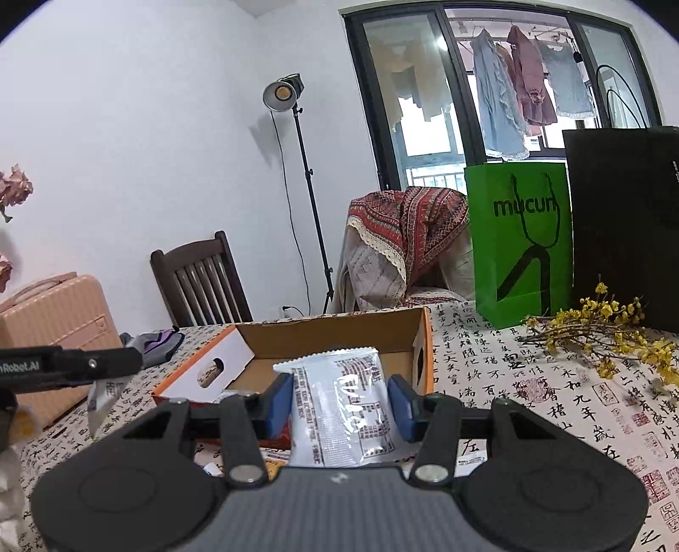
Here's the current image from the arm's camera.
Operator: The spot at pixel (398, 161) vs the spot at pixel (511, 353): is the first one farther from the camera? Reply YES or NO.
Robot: YES
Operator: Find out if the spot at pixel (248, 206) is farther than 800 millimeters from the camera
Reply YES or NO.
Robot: YES
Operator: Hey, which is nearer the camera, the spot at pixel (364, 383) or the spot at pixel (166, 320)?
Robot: the spot at pixel (364, 383)
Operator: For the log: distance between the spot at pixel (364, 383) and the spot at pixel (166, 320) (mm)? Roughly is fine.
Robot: roughly 1006 millimeters
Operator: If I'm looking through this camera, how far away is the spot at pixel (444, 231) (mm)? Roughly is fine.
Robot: roughly 1060 millimeters
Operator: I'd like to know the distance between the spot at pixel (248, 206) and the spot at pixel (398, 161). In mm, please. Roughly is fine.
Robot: roughly 1003 millimeters
